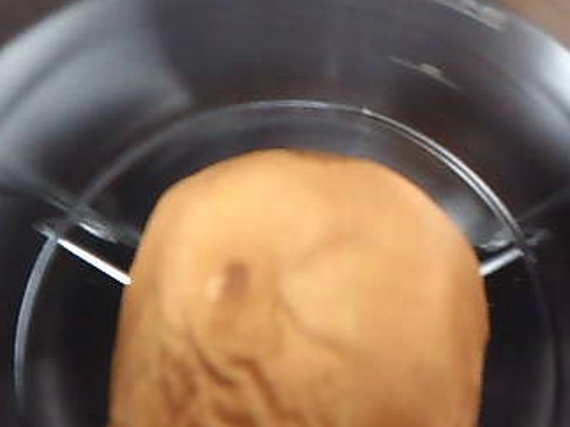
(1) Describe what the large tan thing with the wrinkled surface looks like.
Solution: It is a rounded, tan-orange object with wrinkles and a small dark dimple, possibly a bread roll or a potato, though the blur makes it hard to be sure.
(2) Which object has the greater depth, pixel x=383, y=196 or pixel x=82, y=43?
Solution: Probably pixel x=82, y=43.
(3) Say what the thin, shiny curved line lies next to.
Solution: The thin, shiny curved line runs around the rounded tan object, against a dark, glossy surface.
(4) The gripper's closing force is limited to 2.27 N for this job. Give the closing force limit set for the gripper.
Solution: The gripper's closing force limit is 2.27 N.
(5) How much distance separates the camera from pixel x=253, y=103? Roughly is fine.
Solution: About 15 centimetres from the camera.
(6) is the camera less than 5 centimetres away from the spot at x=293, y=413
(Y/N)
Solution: N.
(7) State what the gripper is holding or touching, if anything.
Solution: No gripper fingers can be clearly made out, so it isn't possible to tell whether anything is being held or touched.
